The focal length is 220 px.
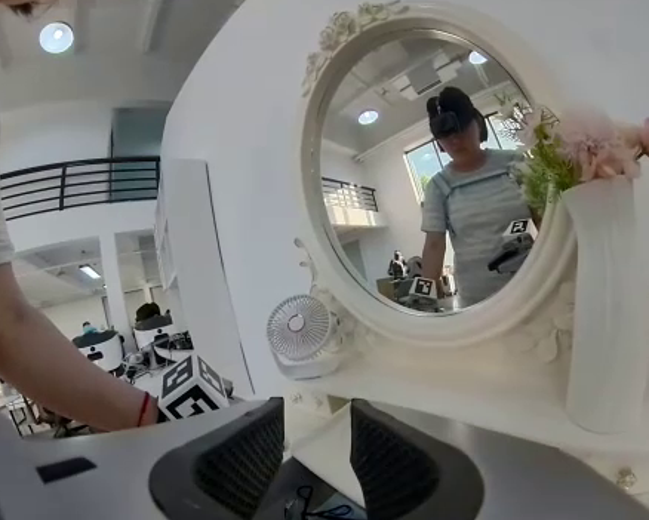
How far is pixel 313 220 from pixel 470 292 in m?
0.366

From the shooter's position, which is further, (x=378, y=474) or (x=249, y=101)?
(x=249, y=101)

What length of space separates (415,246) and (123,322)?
11.198ft

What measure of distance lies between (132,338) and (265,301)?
2.770m

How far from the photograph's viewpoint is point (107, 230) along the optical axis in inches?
93.54

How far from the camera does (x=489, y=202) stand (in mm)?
317

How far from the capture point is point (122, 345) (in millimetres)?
1843

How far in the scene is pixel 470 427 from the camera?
202 millimetres

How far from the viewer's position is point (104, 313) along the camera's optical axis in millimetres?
2157

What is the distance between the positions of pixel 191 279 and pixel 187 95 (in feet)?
5.911

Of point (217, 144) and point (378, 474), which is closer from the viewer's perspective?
point (378, 474)

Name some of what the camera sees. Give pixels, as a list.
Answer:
- oval mirror (428,184)

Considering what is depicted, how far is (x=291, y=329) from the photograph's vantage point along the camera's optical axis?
0.455m

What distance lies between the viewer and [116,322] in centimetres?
215.3

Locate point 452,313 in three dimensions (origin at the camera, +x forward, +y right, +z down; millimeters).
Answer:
(341, 216, 85)

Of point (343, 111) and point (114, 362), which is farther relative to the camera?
point (114, 362)

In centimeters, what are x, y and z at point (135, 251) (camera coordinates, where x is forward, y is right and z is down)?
(281.2, -289.3, -21.9)

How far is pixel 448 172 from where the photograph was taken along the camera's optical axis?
1.184 feet
